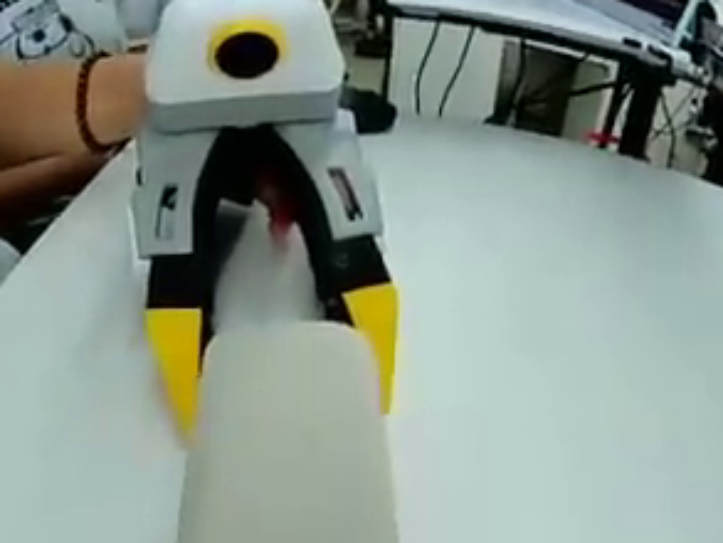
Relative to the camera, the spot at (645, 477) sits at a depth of 17.4 cm.
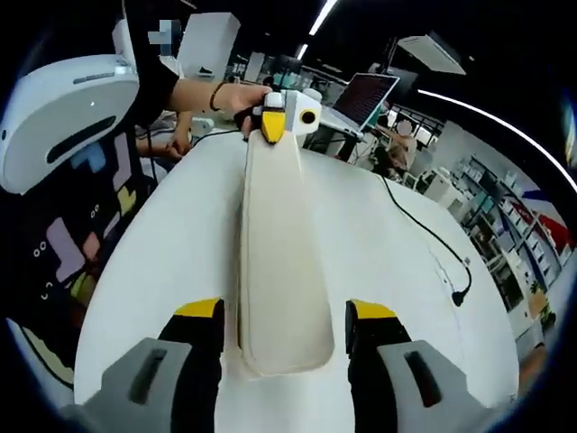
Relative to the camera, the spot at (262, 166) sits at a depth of 17.5 cm.
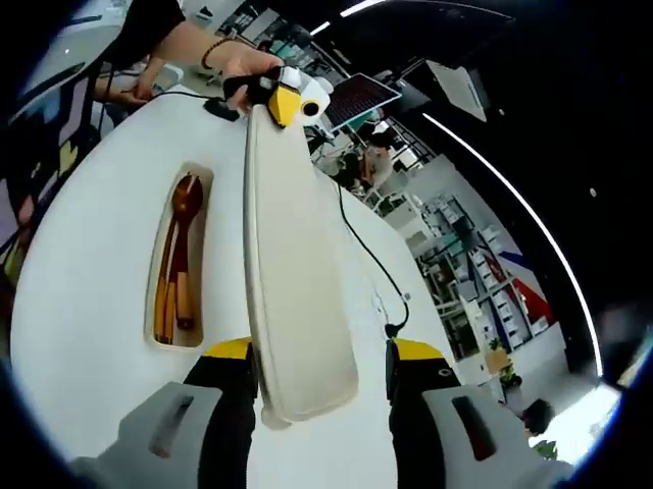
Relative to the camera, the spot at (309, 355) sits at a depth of 9.9 cm.
